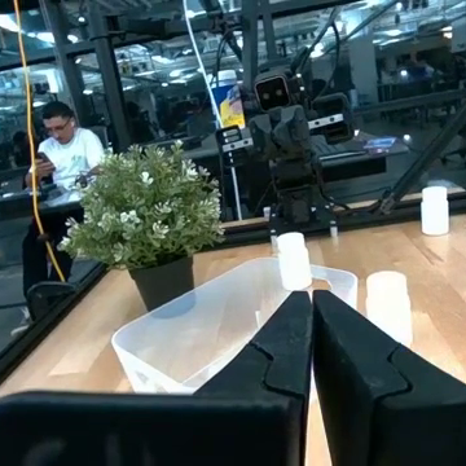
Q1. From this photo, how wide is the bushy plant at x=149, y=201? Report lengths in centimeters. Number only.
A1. 16

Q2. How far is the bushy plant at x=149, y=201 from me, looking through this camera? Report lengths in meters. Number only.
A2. 0.48

